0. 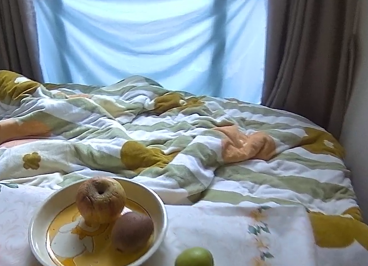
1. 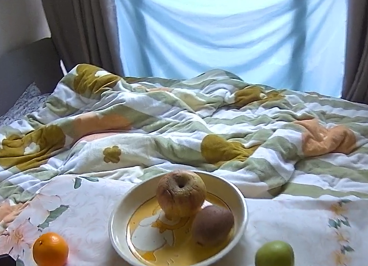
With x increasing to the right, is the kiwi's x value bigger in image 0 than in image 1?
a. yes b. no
b. no
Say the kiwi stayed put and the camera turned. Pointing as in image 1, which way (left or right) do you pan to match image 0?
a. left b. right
b. right
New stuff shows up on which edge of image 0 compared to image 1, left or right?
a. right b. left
a. right
